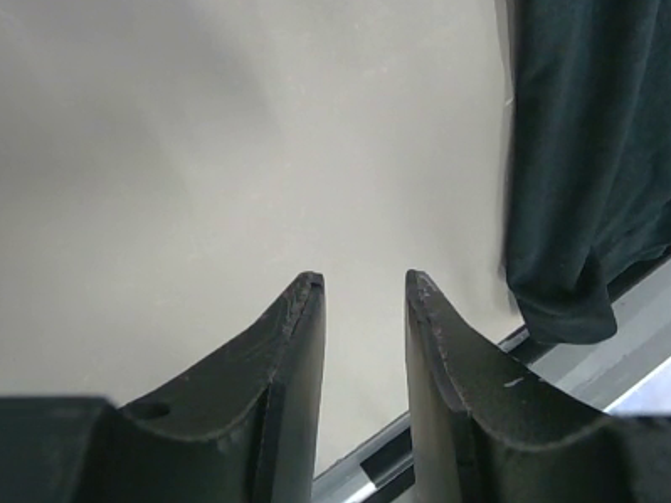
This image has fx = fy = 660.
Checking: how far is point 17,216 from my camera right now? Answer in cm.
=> around 16.2 centimeters
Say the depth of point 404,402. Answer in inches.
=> around 12.6 inches
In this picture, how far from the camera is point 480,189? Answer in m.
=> around 0.248 meters
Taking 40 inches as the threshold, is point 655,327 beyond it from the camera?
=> no
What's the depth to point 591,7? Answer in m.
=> around 0.203 meters
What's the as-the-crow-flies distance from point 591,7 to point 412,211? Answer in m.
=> around 0.090 meters
